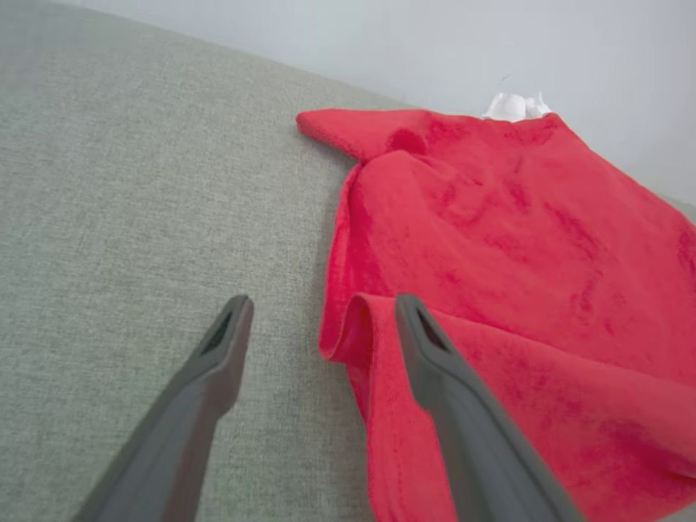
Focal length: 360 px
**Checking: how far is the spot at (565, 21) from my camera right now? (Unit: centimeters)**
44 centimeters, roughly.

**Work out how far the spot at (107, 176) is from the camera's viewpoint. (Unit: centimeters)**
The camera is 16 centimeters from the spot at (107, 176).

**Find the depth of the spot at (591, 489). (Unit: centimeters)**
It's about 15 centimeters away.

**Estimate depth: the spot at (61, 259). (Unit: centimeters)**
Approximately 13 centimeters.

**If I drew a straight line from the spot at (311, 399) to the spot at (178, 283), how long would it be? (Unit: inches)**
They're about 3 inches apart.

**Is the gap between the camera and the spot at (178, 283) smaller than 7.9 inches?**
Yes.

